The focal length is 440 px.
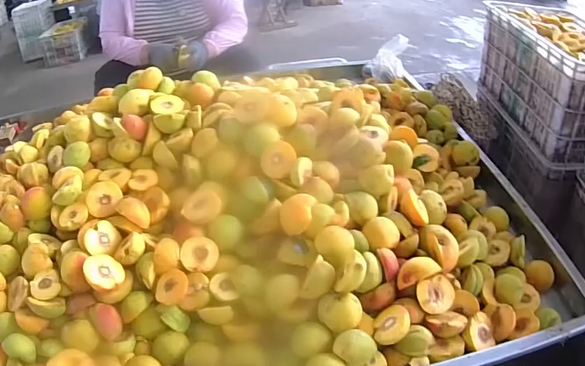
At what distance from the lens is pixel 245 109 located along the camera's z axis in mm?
817

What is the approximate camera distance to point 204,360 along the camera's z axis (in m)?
0.606

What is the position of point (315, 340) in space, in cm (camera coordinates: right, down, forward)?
(3.4, 21.6, 58.5)

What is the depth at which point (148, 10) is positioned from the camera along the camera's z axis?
1426mm

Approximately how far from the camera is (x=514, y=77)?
1.153 meters

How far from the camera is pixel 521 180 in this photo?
113.5cm

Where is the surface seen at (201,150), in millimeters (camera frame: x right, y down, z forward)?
(-171, -62, 821)

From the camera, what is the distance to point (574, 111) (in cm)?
90.3

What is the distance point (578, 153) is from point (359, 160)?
2.121 feet

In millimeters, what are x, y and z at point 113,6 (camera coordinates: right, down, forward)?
(-636, -646, 1416)

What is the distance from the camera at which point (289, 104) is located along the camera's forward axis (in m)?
0.839

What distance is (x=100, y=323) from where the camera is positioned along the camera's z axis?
2.017 ft

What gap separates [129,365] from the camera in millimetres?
587
